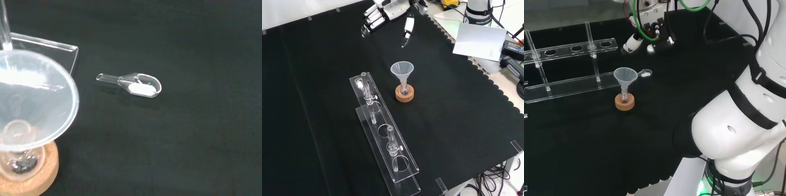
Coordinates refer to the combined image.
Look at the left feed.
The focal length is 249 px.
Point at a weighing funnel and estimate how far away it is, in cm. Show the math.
Pixel: (138, 84)
Opposite edges: (97, 76), (161, 88)
Size in pixels = sqrt((161 - 97)^2 + (88 - 76)^2) = 65 px
Actual size: about 11.0 cm
Depth = focal length * actual size / size in pixels = 249 * 11.0 / 65 = 42.1 cm
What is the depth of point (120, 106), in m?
0.394
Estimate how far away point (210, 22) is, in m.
0.580
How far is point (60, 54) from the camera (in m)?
0.429
